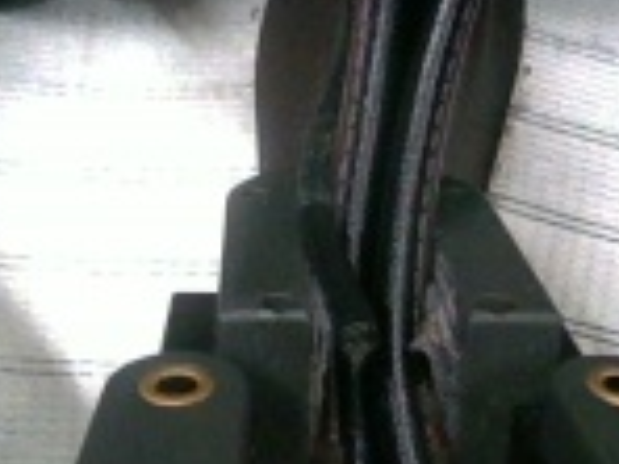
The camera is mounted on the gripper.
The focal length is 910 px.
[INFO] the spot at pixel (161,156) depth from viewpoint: 19 cm.
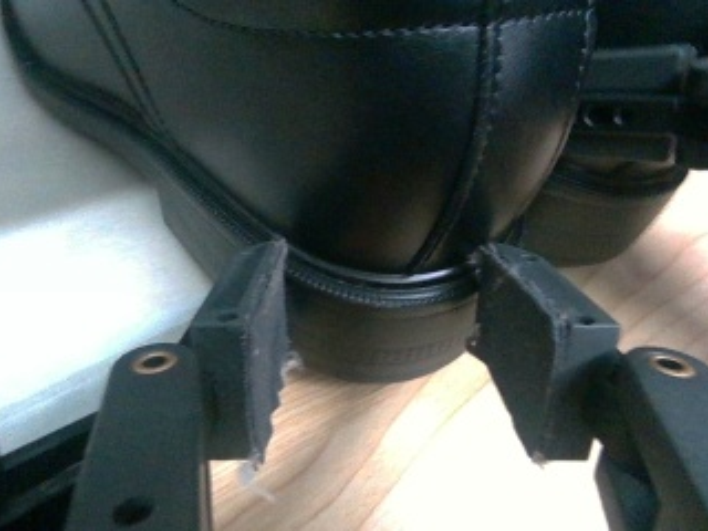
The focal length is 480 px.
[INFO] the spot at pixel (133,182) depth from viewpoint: 16 cm.
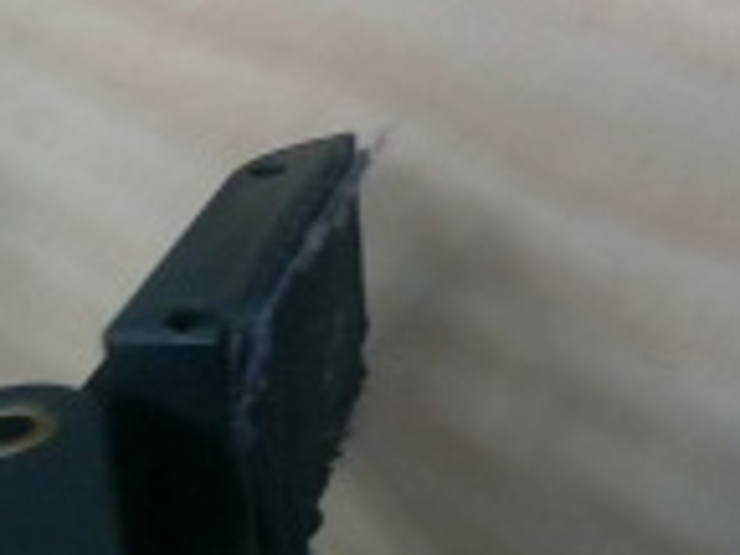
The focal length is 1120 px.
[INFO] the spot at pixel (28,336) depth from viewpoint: 14 cm.
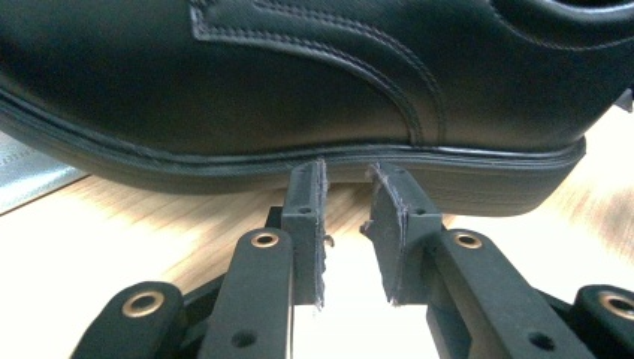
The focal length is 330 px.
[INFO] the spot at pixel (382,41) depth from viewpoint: 9 cm.
